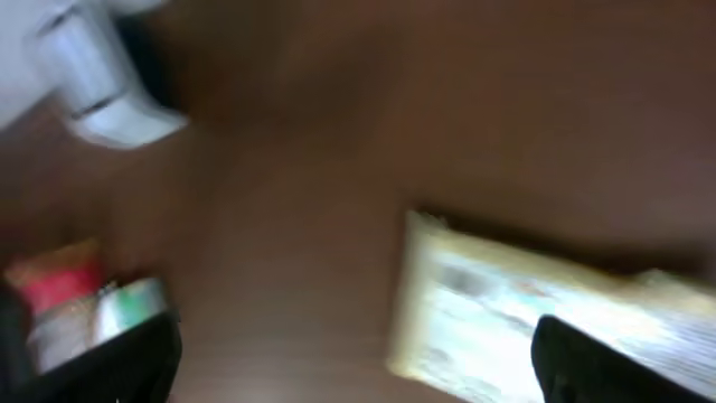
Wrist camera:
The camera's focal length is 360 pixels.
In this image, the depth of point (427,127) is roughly 11.1 inches.
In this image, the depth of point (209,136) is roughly 15.1 inches.
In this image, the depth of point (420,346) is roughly 11.0 inches.
